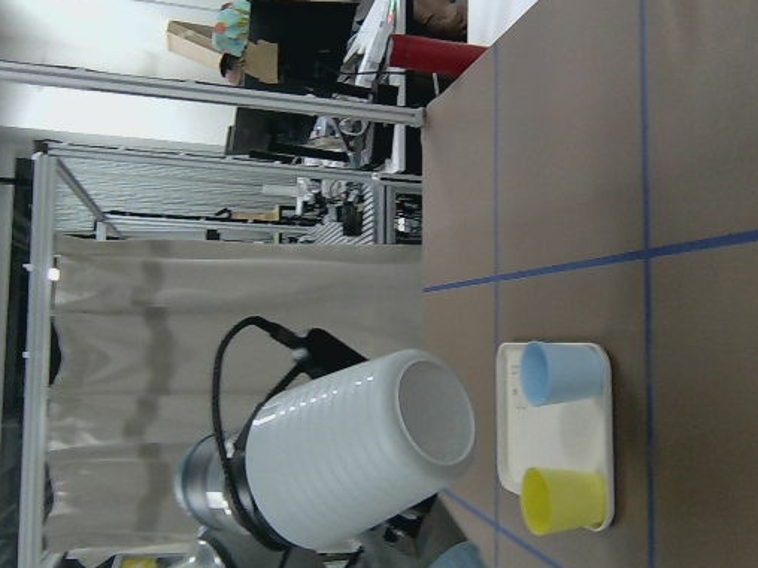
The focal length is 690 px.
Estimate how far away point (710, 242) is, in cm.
65.0
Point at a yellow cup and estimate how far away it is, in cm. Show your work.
Location: (563, 500)
Edge pixels: (521, 501), (605, 501)
Size in pixels = 605 − 521 = 84 px
Actual size ≈ 9.3 cm
Distance = focal length × actual size ÷ size in pixels = 690 × 9.3 ÷ 84 = 76.4 cm
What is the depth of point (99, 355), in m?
1.878
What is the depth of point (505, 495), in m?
1.074
